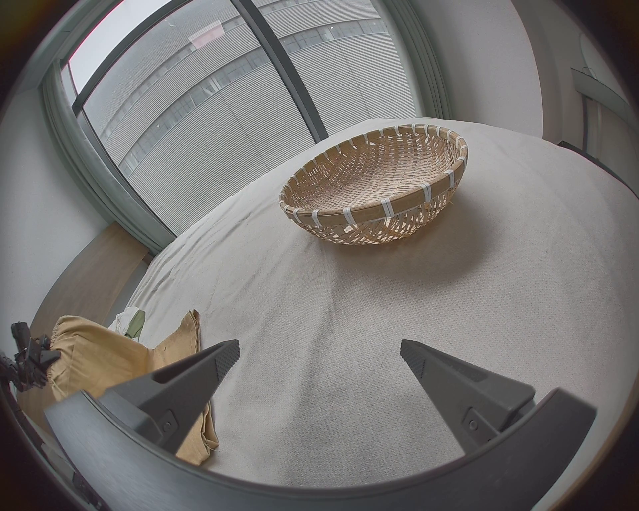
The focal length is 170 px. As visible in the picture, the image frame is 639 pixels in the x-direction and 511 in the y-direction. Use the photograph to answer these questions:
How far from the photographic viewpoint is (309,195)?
307 millimetres

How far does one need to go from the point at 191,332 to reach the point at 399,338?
0.329 meters

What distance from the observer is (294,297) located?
0.219 metres

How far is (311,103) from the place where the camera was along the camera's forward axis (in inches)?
33.57

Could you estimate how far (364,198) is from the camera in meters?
0.290

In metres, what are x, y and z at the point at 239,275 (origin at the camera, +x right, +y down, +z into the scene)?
(-0.156, 0.039, 0.321)

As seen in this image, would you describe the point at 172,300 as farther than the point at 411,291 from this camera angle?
Yes

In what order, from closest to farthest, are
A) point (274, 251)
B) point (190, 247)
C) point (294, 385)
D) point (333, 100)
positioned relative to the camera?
point (294, 385) < point (274, 251) < point (190, 247) < point (333, 100)

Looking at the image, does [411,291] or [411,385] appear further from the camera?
[411,291]

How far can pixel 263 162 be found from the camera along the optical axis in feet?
3.529

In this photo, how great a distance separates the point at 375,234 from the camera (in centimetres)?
16.7

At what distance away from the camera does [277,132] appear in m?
0.994

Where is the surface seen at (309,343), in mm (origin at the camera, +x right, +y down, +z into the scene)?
(-9, 91, 166)

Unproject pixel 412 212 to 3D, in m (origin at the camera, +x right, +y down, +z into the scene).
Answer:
(0.085, -0.039, 0.140)

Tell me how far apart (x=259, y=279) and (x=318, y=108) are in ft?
3.783

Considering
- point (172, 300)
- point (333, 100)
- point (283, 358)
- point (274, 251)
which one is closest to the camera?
point (283, 358)

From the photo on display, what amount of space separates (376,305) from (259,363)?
0.478 ft

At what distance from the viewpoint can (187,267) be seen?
0.514 m

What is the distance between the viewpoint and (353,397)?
0.116 metres

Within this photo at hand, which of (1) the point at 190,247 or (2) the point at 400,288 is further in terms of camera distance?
(1) the point at 190,247

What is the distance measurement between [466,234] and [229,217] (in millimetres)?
755

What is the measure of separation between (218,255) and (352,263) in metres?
0.398

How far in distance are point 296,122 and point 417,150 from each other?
1.078m
